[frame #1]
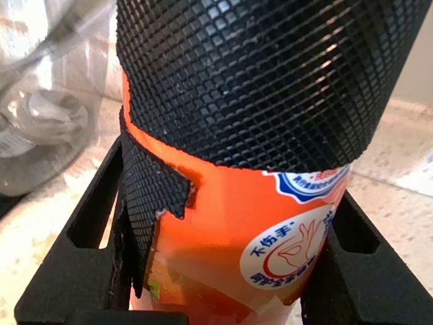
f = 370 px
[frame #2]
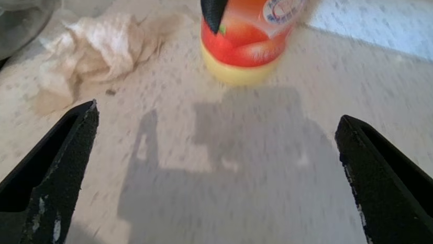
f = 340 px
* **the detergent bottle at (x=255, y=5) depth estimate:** 16.9 centimeters
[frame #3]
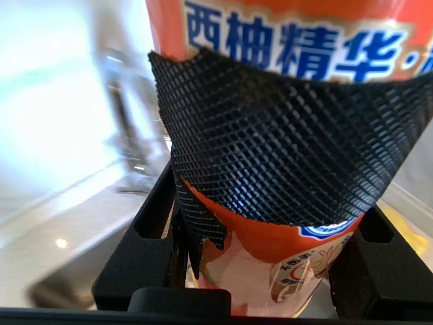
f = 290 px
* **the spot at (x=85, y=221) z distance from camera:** 57.5 centimeters
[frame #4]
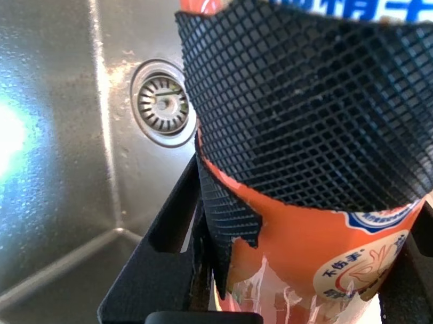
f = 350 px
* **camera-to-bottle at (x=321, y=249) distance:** 7.4 centimeters
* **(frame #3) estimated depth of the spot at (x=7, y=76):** 36.9 centimeters
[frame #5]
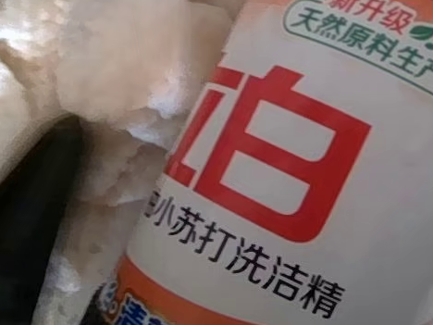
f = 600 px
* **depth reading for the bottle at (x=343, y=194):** 7.9 centimeters
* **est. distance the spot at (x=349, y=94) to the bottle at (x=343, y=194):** 1.6 centimeters
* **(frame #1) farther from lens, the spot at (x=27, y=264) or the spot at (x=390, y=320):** the spot at (x=27, y=264)
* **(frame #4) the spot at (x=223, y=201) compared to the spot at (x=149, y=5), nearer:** the spot at (x=223, y=201)
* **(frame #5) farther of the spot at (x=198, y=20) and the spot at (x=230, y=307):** the spot at (x=198, y=20)
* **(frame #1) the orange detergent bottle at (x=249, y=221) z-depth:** 7.4 centimeters
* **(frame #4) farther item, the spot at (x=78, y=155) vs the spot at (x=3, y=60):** the spot at (x=78, y=155)
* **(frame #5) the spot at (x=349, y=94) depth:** 8.7 centimeters
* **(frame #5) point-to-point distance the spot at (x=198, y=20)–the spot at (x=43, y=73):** 3.6 centimeters
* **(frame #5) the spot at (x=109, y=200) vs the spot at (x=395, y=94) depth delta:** 4.8 centimeters
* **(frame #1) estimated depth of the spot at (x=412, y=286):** 8.3 centimeters
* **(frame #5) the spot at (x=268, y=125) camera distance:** 8.8 centimeters
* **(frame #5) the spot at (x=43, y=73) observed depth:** 13.2 centimeters
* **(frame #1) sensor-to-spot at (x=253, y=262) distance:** 8.1 centimeters
